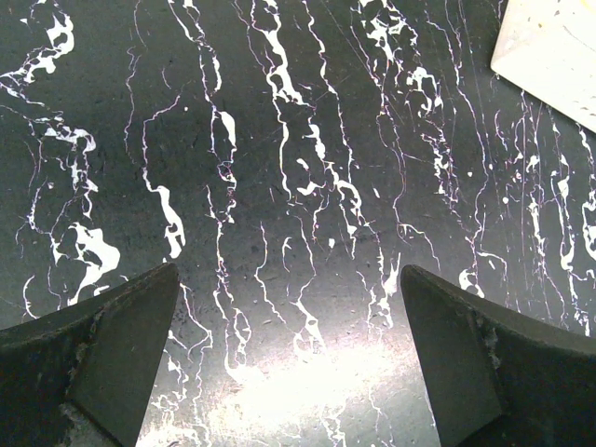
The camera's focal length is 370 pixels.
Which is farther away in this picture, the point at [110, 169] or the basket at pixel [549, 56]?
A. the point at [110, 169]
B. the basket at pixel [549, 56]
B
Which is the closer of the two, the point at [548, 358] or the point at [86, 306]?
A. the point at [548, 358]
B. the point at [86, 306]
A
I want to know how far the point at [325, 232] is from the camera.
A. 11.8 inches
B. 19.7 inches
A
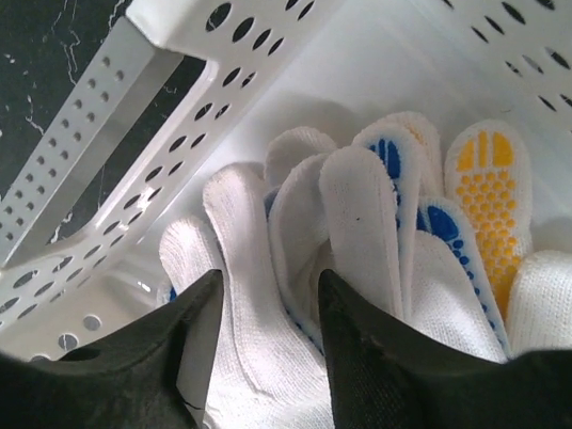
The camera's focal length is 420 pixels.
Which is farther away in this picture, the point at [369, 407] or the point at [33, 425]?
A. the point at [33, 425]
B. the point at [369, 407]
B
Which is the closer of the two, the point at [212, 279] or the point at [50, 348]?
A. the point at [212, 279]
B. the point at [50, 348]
A
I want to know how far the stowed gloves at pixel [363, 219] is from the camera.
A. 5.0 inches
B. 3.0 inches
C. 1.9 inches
A
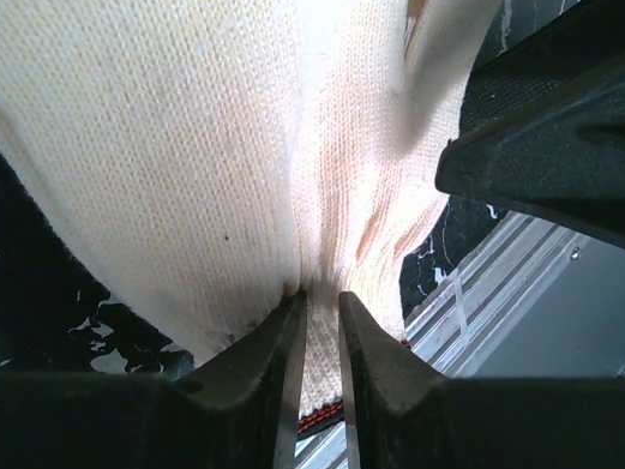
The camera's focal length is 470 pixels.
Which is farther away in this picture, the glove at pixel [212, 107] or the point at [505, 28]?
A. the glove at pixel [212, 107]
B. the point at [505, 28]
B
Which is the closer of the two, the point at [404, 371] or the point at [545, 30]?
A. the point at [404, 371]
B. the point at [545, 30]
A
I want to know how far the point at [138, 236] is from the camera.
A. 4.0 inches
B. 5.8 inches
A
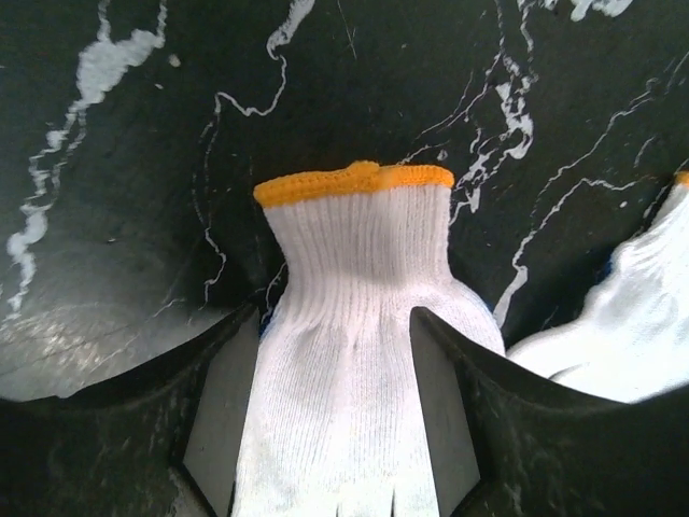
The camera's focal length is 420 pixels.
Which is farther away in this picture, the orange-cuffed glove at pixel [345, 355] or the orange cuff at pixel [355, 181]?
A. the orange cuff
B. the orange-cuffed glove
B
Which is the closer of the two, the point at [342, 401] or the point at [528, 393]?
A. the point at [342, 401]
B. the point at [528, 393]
B
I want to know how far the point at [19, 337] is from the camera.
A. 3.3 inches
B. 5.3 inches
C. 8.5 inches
B
